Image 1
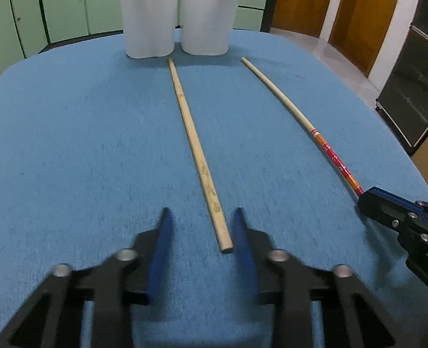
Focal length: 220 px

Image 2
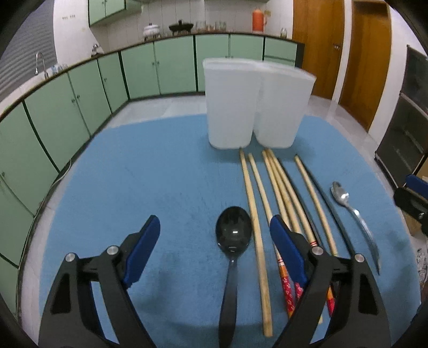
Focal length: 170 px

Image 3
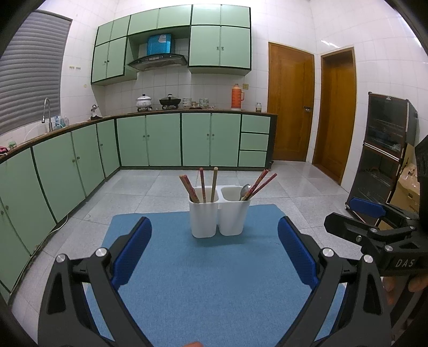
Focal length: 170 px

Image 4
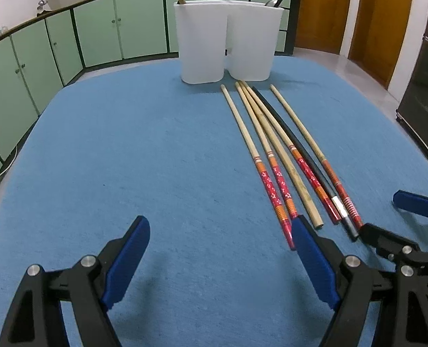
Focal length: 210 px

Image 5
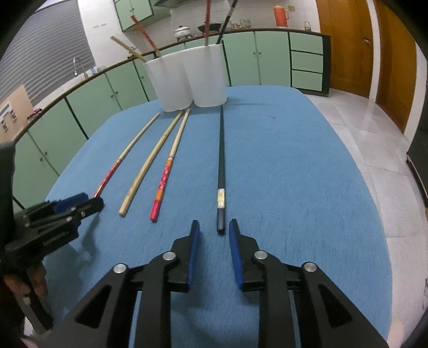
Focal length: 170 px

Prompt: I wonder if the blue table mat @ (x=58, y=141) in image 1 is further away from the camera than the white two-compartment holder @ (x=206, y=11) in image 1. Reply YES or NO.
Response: NO

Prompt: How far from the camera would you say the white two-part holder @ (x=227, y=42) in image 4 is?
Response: 25.8 cm

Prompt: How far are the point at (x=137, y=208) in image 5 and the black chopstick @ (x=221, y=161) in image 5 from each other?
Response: 10.2 cm

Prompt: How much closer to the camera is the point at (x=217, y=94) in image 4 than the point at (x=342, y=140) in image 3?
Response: 161.1 cm

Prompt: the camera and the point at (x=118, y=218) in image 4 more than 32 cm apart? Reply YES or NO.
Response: NO

